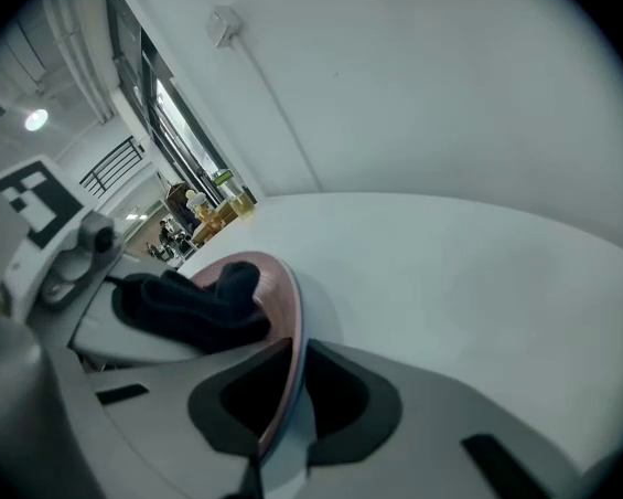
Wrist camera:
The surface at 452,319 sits 9.6 cm from the camera.
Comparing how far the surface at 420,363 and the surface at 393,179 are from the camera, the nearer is the surface at 420,363.
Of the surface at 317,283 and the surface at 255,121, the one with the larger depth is the surface at 255,121.
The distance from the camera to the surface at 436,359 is 8.3 cm.
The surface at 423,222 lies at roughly 17.7 cm from the camera.
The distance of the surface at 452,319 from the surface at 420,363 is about 4.1 cm.
